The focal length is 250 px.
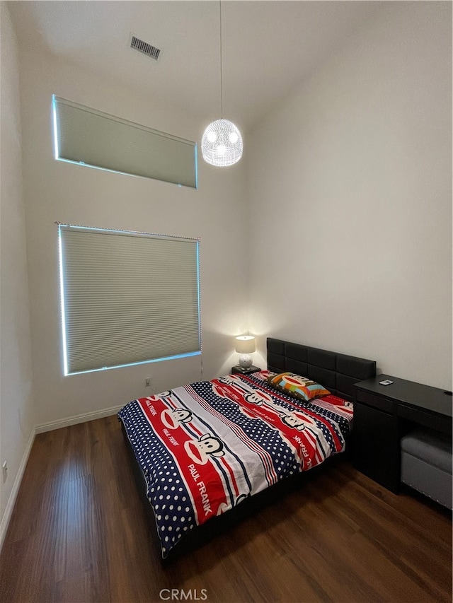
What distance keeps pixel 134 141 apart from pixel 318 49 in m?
2.27

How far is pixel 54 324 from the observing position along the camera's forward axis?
2715 millimetres

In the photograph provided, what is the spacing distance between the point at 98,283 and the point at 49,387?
1.24 metres

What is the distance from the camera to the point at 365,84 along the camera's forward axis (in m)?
2.36

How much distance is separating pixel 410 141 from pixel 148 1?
8.20 ft

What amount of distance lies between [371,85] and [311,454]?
10.7 ft

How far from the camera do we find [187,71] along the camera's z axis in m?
2.80

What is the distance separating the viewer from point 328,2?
84.7 inches

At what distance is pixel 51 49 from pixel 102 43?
56 cm

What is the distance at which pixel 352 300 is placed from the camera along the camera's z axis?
2.58 metres

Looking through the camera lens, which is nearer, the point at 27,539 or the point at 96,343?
the point at 27,539

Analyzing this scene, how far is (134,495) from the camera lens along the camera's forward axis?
1842 mm

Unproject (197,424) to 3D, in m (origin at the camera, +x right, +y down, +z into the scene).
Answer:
(-0.24, 1.02, 2.08)

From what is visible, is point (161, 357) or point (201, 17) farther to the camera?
point (161, 357)

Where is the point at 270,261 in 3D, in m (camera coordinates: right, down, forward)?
(0.63, -0.58, 3.64)

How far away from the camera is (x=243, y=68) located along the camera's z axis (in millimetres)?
2760

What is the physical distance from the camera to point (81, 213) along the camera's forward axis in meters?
2.82

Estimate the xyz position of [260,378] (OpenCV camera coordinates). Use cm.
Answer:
(43, 97, 314)

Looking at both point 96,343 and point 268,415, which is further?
point 96,343

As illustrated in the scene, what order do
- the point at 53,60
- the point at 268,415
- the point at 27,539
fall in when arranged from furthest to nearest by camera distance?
the point at 53,60
the point at 268,415
the point at 27,539

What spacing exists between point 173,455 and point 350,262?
7.73 ft

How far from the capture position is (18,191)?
7.70 ft

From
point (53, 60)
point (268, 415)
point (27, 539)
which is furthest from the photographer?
point (53, 60)
